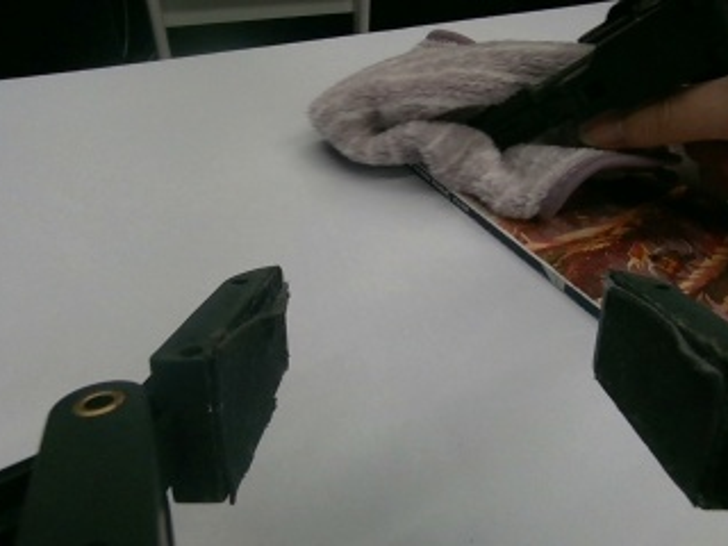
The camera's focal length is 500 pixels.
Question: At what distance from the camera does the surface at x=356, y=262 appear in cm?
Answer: Around 22.1 cm.

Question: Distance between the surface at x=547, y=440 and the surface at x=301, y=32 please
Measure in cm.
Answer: It's about 203.3 cm.

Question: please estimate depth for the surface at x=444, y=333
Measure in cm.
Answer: Around 19.3 cm.

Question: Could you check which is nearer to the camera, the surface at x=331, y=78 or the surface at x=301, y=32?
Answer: Looks like the surface at x=331, y=78.

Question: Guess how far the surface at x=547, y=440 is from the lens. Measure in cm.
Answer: About 16.1 cm from the camera.

